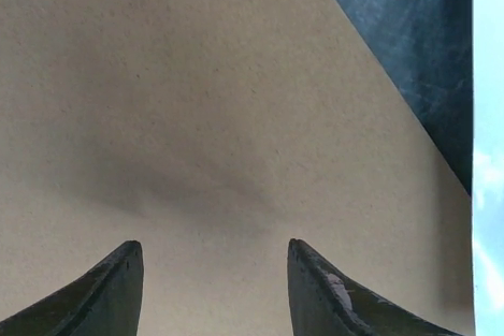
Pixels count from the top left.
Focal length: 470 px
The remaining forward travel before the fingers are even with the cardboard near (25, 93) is 3.2 cm.
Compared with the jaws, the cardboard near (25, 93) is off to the left.
